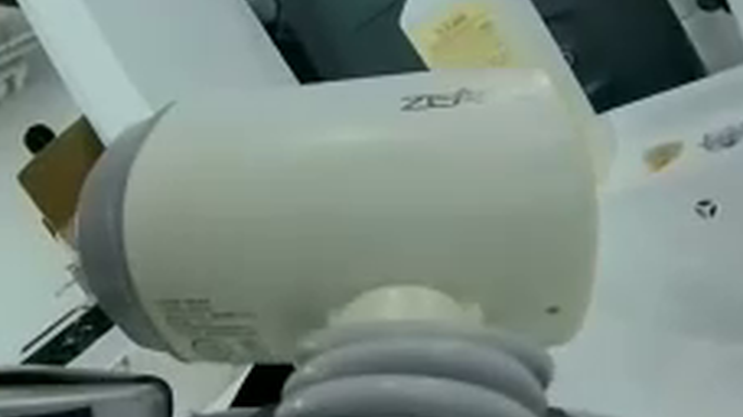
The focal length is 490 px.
How wide is the hair dryer from the gripper's point of view in cm?
About 5.1cm.

Please report the distance between the lens and the hair dryer. Use cm.
About 10.5cm.

